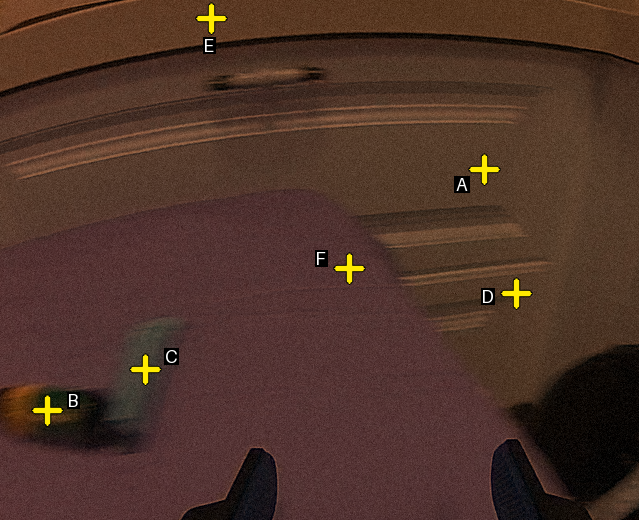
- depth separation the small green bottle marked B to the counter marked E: 27.0 centimeters
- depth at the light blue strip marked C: 21.8 centimeters
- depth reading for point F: 30.7 centimeters
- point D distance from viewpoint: 72.0 centimeters
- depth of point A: 60.6 centimeters
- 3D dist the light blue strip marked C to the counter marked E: 37.2 centimeters
